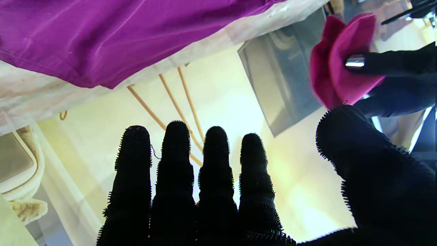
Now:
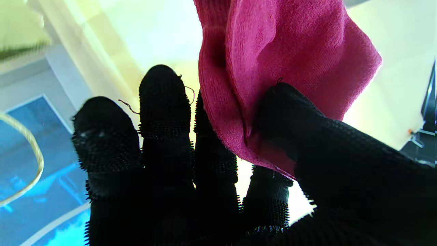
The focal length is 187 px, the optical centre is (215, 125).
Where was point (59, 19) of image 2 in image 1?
[61, 203]
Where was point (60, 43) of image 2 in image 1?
[61, 225]
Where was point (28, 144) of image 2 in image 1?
out of view
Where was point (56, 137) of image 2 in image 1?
out of view
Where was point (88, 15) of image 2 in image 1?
[86, 191]
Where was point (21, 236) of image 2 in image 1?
out of view
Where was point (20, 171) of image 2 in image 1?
out of view
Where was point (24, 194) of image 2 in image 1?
out of view
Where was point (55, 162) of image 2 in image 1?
out of view
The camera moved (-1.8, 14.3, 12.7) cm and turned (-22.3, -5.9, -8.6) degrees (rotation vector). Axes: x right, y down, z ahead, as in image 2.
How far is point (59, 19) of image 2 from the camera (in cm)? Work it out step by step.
Match in image 1: (61, 203)
Lens distortion: small
Without the rotation = (61, 203) rotated by (22.3, 5.9, 8.6) degrees = (95, 105)
Parallax in y = 105 - 19 = 86 px
Pixels from centre = 105 - 125 = -20 px
Depth = (focal length × move down - pixels from centre × move ahead) / parallax = (187 × 14.3 - (-20) × 12.7) / 86 = (2674.1 - (-254)) / 86 = 2928.1 / 86 = 34.0 cm
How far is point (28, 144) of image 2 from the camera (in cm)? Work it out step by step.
Match in image 1: out of view, so can't triangulate
Estimated depth ≈ 30.7 cm
